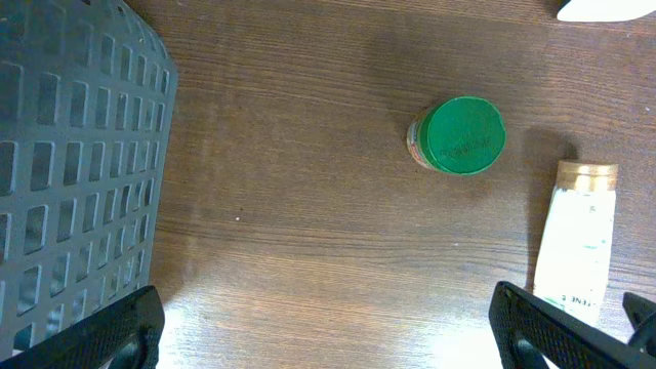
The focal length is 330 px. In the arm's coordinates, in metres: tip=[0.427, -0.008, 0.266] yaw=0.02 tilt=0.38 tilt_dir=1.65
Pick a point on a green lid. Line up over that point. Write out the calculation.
Green lid: pixel (463, 131)
Going straight down, the gripper lands at: (334, 196)
Error right in the image ≈ 0.108 m
Error up in the image ≈ 0.065 m
Image right, in the arm's axes = (cos(yaw), sin(yaw)) = (cos(0.02), sin(0.02)) = (1.000, 0.020)
Image up, in the arm's axes = (-sin(yaw), cos(yaw)) = (-0.020, 1.000)
Move = error right * image right + error up * image up = 0.108 * (1.000, 0.020) + 0.065 * (-0.020, 1.000) = (0.107, 0.067) m
Goal = tip + move = (0.427, -0.008) + (0.107, 0.067) = (0.534, 0.059) m
Length of the move = sqrt(0.107^2 + 0.067^2) = 0.126 m
Lined up already (within 0.02 m)? 0.126 >= 0.02, so no
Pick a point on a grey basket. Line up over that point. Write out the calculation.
Grey basket: pixel (89, 73)
Going straight down, the gripper lands at: (334, 196)
Error right in the image ≈ -0.155 m
Error up in the image ≈ 0.094 m
Image right, in the arm's axes = (cos(yaw), sin(yaw)) = (cos(0.02), sin(0.02)) = (1.000, 0.020)
Image up, in the arm's axes = (-sin(yaw), cos(yaw)) = (-0.020, 1.000)
Move = error right * image right + error up * image up = -0.155 * (1.000, 0.020) + 0.094 * (-0.020, 1.000) = (-0.157, 0.091) m
Goal = tip + move = (0.427, -0.008) + (-0.157, 0.091) = (0.270, 0.083) m
Length of the move = sqrt((-0.157)^2 + 0.091^2) = 0.181 m
Lined up already (within 0.02 m)? 0.181 >= 0.02, so no
